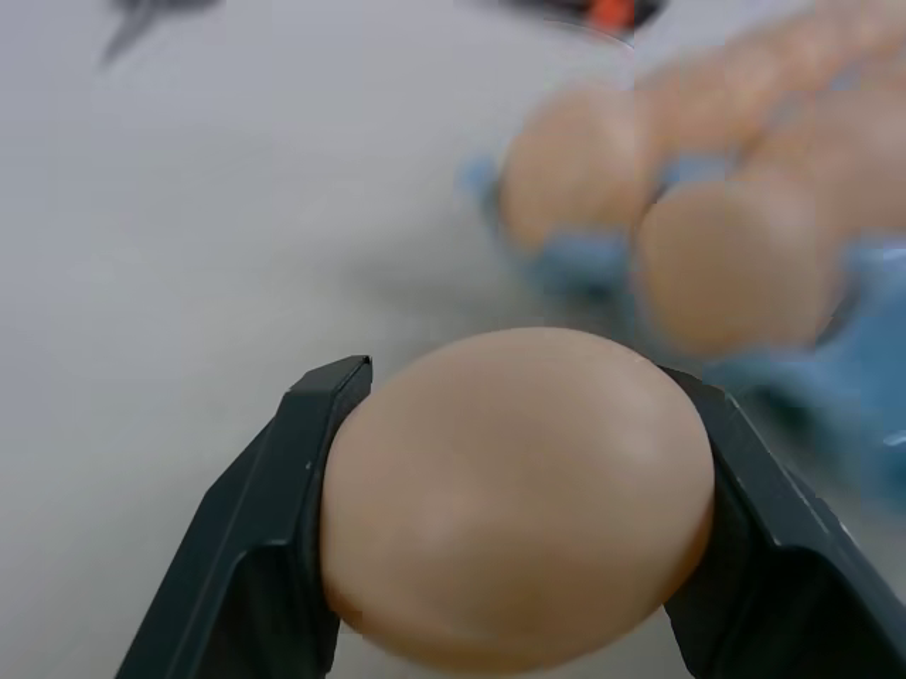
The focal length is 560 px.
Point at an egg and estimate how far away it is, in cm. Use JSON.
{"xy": [517, 502], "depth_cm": 5.9}
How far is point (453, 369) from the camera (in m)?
0.070
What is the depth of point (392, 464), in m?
0.063
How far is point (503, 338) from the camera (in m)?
0.074
